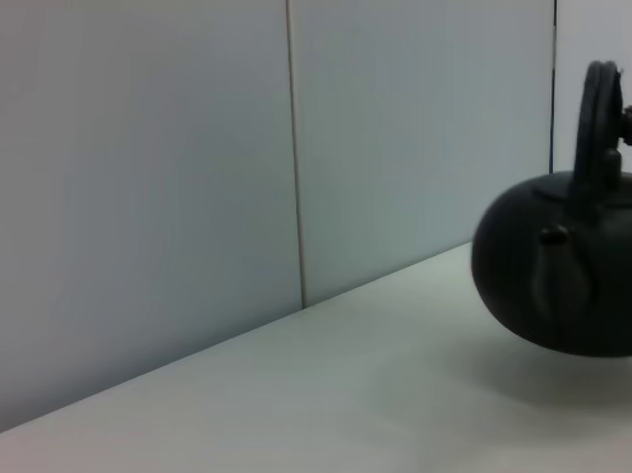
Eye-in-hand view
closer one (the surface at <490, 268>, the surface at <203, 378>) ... The surface at <490, 268>.
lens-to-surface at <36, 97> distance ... 43.2cm.
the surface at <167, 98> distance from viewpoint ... 49.3cm.
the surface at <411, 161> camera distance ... 69.0cm.
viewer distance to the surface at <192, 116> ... 50.9cm.
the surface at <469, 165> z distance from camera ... 75.7cm.
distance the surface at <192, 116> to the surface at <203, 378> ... 17.1cm.
